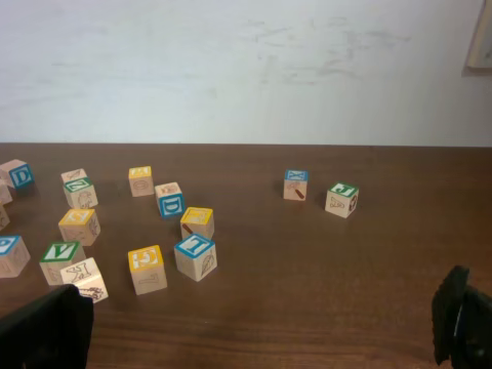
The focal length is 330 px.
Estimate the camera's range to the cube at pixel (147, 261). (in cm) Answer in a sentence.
From the viewpoint of this photo, the cube at pixel (147, 261) is 31.4 cm away.

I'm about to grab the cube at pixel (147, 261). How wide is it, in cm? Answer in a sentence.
The real width of the cube at pixel (147, 261) is roughly 2.9 cm.

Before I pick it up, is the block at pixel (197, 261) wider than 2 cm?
Yes

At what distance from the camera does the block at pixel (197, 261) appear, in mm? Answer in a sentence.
In this image, the depth of the block at pixel (197, 261) is roughly 321 mm.

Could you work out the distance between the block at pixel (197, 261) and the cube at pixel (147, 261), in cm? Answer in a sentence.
Taking depth into account, the block at pixel (197, 261) and the cube at pixel (147, 261) are 4.7 cm apart.

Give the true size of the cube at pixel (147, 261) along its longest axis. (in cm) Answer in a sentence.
In the real world, the longest dimension of the cube at pixel (147, 261) is about 4.1 cm.

